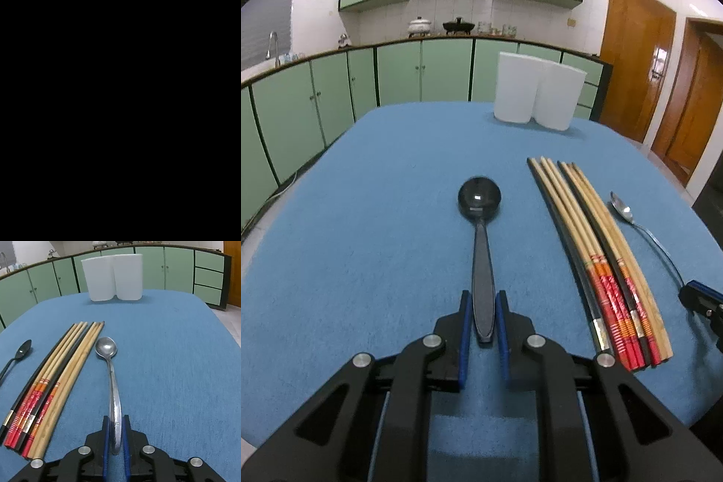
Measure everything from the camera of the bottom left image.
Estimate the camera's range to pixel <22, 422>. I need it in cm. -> 13 cm from the camera.
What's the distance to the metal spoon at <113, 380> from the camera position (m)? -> Roughly 0.16 m.
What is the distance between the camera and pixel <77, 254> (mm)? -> That's 1837 mm.
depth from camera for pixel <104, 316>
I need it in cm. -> The camera is 31 cm from pixel <104, 316>.
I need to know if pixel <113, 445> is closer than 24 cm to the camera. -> yes
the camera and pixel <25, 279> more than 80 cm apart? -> yes
